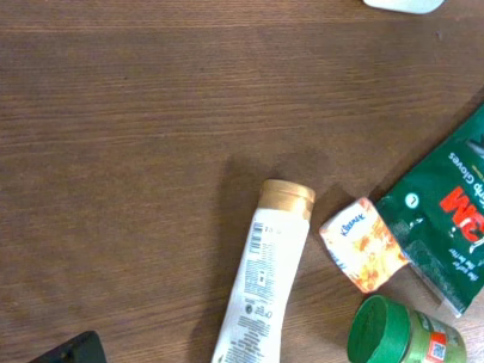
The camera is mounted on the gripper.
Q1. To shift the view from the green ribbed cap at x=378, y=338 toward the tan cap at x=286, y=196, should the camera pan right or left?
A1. Left

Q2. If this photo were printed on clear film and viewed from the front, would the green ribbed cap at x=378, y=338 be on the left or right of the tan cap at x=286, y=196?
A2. Right

